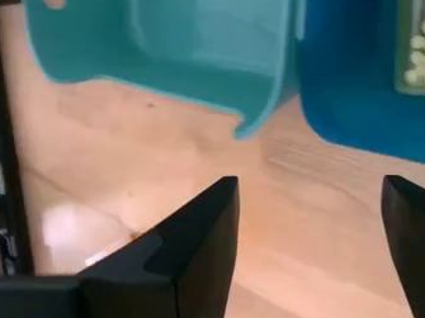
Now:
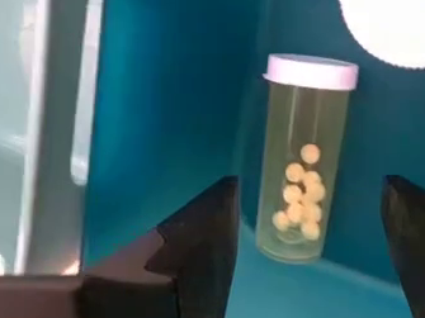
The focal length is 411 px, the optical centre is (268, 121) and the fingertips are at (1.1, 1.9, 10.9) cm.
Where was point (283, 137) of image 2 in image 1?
[409, 18]
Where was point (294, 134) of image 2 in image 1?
[417, 15]
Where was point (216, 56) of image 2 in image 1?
out of view
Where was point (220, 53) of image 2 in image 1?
out of view
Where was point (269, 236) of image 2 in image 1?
[403, 86]
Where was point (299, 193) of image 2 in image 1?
[422, 56]
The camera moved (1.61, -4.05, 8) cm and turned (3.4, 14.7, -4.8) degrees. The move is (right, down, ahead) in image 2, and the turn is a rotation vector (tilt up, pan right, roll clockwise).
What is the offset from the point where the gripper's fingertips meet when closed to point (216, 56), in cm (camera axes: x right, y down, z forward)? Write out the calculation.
In image 1: out of view, so can't triangulate
Estimated depth ≈ 12.4 cm
Right of the camera = (x - centre x) × depth / focal length = (216 - 268) × 12.4 / 411 = -1.6 cm
Down from the camera = (y - centre y) × depth / focal length = (56 - 121) × 12.4 / 411 = -2.0 cm
Offset = (right, down, depth) - fingertips = (-1.6, -2.0, 12.4) - (1.1, 1.9, 10.9) = (-2.7, -3.9, 1.5) cm
Is that point where the fingertips would close? no
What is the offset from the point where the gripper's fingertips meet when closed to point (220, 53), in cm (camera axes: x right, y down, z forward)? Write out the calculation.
In image 1: out of view, so can't triangulate
Estimated depth ≈ 12.5 cm
Right of the camera = (x - centre x) × depth / focal length = (220 - 268) × 12.5 / 411 = -1.5 cm
Down from the camera = (y - centre y) × depth / focal length = (53 - 121) × 12.5 / 411 = -2.1 cm
Offset = (right, down, depth) - fingertips = (-1.5, -2.1, 12.5) - (1.1, 1.9, 10.9) = (-2.6, -4.0, 1.6) cm
Is that point where the fingertips would close? no
